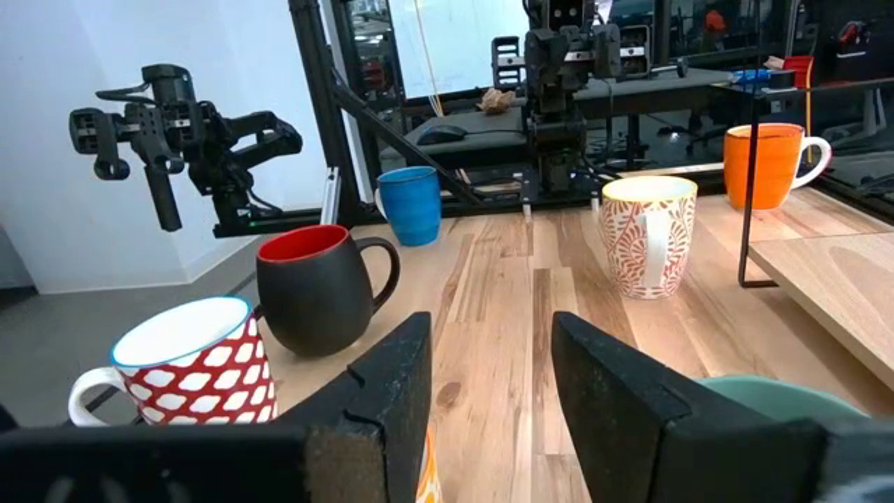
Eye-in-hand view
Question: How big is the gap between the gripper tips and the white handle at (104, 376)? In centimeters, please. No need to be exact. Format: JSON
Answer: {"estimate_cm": 28}

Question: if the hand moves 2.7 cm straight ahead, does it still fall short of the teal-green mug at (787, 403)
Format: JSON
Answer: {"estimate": true}

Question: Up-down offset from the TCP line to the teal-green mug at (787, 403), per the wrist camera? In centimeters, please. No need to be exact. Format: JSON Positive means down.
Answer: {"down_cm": 7}

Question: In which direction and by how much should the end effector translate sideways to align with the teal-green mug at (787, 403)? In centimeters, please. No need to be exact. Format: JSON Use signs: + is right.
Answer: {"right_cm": 13}

